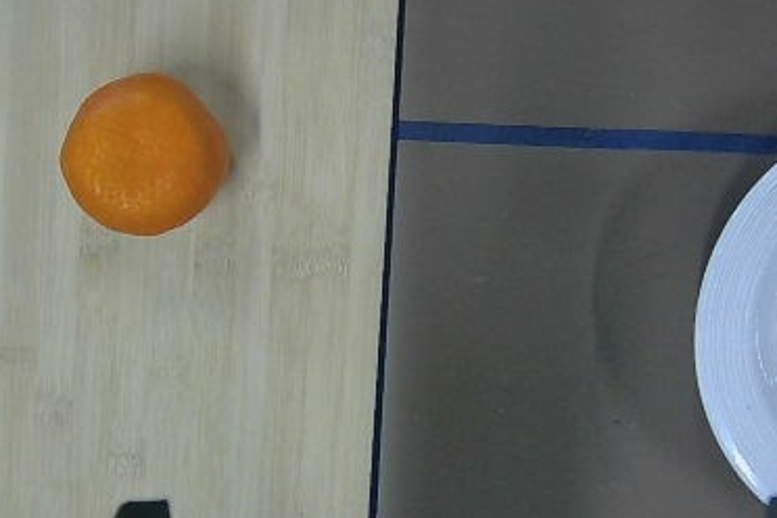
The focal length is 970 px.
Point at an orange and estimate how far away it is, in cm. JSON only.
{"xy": [143, 155], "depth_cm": 41.4}
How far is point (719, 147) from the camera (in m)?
0.491
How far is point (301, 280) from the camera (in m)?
0.487
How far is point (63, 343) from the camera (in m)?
0.488
